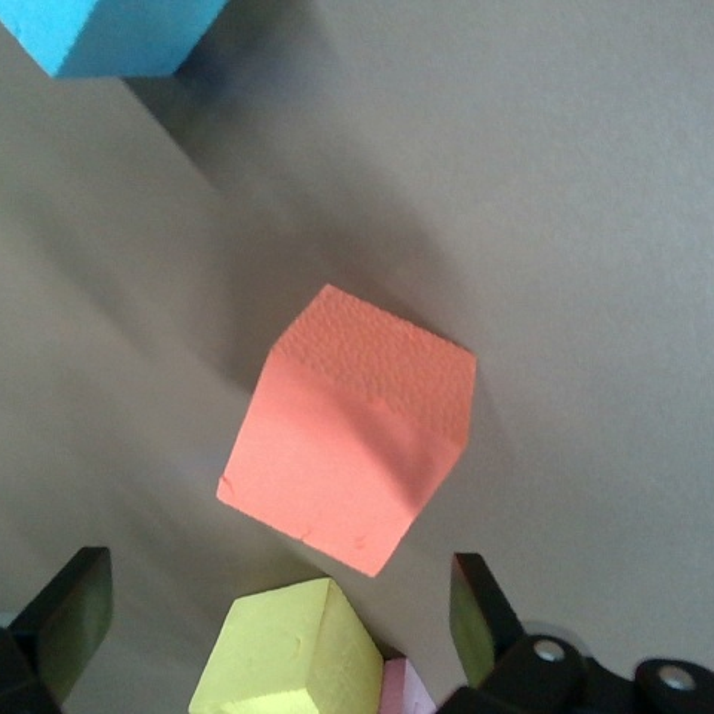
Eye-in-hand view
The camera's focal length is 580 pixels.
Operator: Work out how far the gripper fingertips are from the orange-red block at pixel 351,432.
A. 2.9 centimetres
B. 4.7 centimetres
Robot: B
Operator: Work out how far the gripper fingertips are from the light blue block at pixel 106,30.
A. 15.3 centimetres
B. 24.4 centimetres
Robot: A
